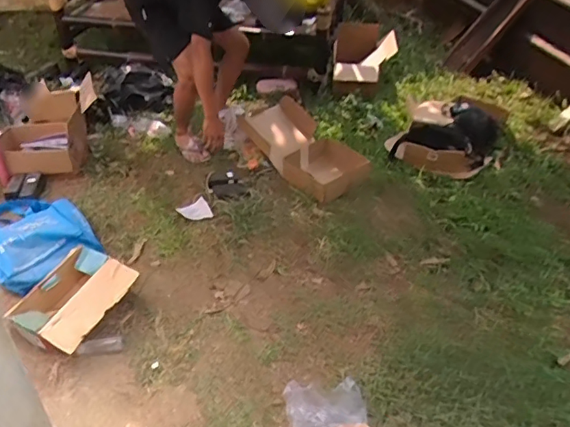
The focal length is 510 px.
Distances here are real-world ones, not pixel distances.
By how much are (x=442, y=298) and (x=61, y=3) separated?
2169mm

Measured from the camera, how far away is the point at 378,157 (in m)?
2.090

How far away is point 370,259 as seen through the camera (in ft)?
5.218

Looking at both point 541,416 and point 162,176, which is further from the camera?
point 162,176

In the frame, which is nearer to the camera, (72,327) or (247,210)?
(72,327)

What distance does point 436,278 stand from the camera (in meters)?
1.502

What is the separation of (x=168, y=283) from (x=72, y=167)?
0.653m

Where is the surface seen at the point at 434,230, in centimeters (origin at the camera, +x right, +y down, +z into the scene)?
(48.1, 5.3, 163.7)

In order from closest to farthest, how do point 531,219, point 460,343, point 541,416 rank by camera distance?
point 541,416 < point 460,343 < point 531,219

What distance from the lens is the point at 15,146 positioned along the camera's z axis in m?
1.834

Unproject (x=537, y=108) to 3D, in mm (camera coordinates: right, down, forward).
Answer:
(1073, -448, 2156)

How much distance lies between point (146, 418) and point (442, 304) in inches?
32.27

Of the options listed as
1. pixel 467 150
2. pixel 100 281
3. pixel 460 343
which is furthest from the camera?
pixel 467 150

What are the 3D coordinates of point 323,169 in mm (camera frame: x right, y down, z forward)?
(146, -167, 1907)

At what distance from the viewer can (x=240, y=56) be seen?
2.074 m

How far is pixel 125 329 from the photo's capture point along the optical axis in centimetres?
136.4

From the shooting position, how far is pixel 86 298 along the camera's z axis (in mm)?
1362

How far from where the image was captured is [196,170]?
191.5 centimetres

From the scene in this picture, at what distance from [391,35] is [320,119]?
62.6 cm

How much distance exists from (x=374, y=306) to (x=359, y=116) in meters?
1.056

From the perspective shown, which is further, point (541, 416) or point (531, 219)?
point (531, 219)

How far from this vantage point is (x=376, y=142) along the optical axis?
2115 millimetres

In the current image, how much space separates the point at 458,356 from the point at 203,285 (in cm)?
72.8
